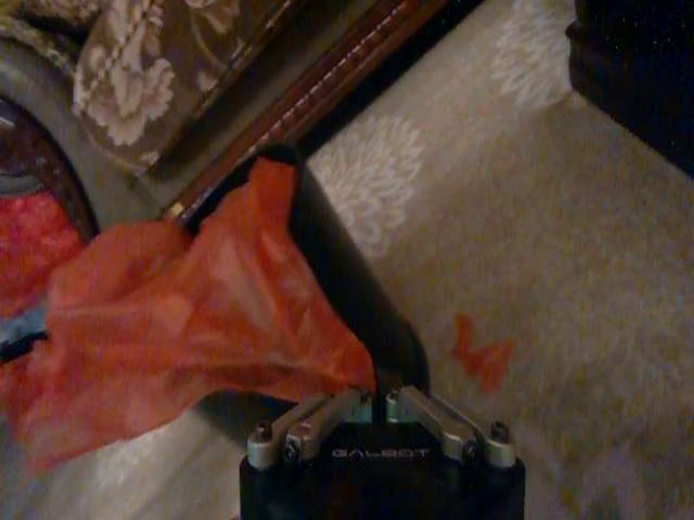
depth of point column 472, row 353
A: 25.5 centimetres
B: 15.2 centimetres
C: 42.7 centimetres
C
depth of point column 435, row 185
A: 35.6 centimetres
B: 61.5 centimetres
B
depth of point column 204, row 87
A: 71.3 centimetres
B: 33.6 centimetres
A
depth of point column 677, row 229
A: 24.6 centimetres
B: 53.7 centimetres
C: 36.3 centimetres
D: 16.6 centimetres
C
depth of point column 81, row 231
A: 249.1 centimetres
B: 90.5 centimetres
C: 126.9 centimetres
D: 177.8 centimetres
B
depth of point column 624, row 369
A: 51.8 centimetres
B: 33.1 centimetres
C: 21.1 centimetres
B
I want to know how far point column 498, row 174 is from the camera.
A: 77.7 centimetres
B: 54.4 centimetres
B
Distance, point column 435, row 185 to point column 677, row 229?
A: 64.5 centimetres
B: 127.6 centimetres
C: 16.5 centimetres
D: 32.6 centimetres
D
